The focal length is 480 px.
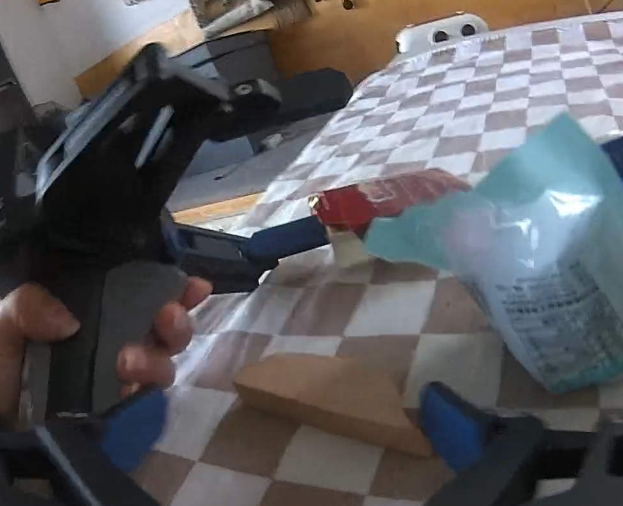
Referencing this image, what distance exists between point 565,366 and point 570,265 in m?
0.04

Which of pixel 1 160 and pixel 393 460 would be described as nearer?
pixel 393 460

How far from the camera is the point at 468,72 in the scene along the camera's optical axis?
54.4 centimetres

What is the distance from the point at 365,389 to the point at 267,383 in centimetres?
4.1

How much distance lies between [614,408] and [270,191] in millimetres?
347

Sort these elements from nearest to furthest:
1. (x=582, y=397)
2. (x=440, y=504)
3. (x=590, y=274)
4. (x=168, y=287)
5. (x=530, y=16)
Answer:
(x=440, y=504) → (x=590, y=274) → (x=582, y=397) → (x=168, y=287) → (x=530, y=16)

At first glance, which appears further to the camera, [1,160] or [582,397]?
[1,160]

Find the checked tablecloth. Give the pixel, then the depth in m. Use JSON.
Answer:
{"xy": [544, 96], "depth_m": 0.399}

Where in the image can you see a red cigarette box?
[389, 205]

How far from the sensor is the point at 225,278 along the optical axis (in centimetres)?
24.6

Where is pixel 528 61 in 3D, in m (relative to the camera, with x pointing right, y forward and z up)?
(0.266, 0.510, 0.236)

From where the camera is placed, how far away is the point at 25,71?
5.699ft

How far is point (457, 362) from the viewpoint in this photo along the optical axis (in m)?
0.18

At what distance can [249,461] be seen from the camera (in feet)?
0.57

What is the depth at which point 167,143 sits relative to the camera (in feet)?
0.51

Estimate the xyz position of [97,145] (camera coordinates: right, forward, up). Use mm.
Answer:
(-69, 141, 35)

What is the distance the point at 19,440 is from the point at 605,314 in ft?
0.48

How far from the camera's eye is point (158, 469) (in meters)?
0.18

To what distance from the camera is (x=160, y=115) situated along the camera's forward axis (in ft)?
0.49

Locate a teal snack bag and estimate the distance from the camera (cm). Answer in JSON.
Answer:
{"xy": [563, 276], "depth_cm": 11.4}
